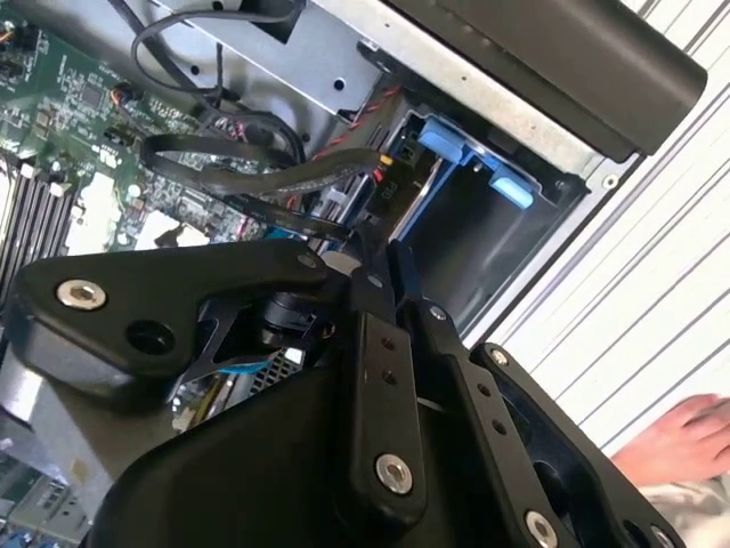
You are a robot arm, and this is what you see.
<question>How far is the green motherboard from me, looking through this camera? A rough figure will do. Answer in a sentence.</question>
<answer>It's roughly 30 cm from the lens.</answer>
